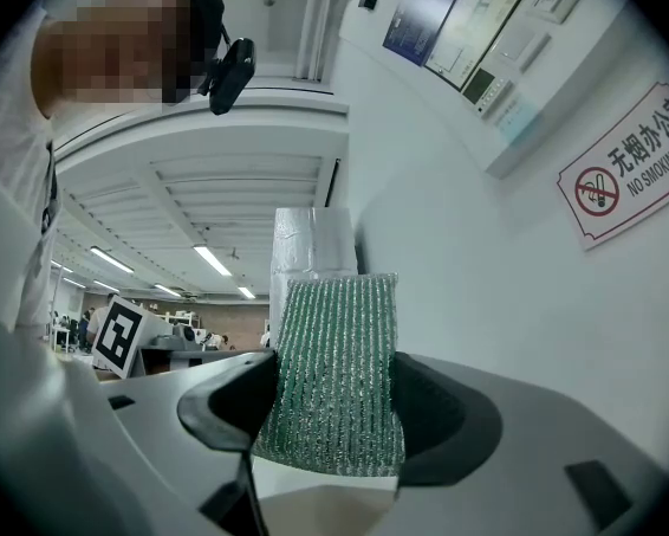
Figure out whether the scrubber near (x=336, y=369) or the surface at (x=214, y=307) is nearer the camera.
the scrubber near (x=336, y=369)
Figure out whether the surface at (x=450, y=328) or the surface at (x=355, y=322) is nearer the camera.
the surface at (x=355, y=322)
Figure out whether the surface at (x=439, y=115) or the surface at (x=219, y=262) is nearer the camera.
the surface at (x=439, y=115)
Figure out whether the surface at (x=348, y=167) or the surface at (x=214, y=302) is nearer the camera.
the surface at (x=348, y=167)
How far is the scrubber near (x=336, y=369) from the surface at (x=355, y=322)?
0.028 meters
How far do you reckon the surface at (x=450, y=328) is from the surface at (x=214, y=302)?
6.391 meters
